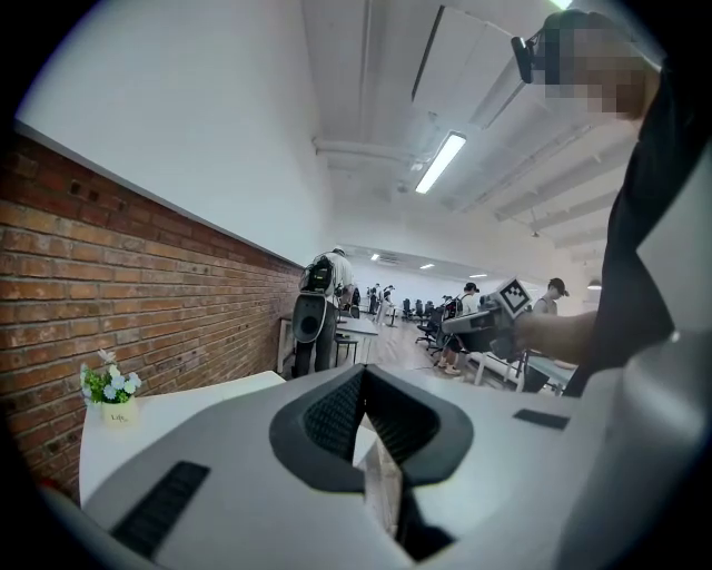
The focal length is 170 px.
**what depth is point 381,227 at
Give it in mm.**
About 3439 mm

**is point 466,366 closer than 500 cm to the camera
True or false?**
True

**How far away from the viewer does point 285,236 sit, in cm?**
About 149.8 cm

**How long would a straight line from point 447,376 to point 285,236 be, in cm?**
About 320.0 cm

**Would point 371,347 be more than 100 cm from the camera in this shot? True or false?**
True

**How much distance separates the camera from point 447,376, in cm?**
About 250.0 cm

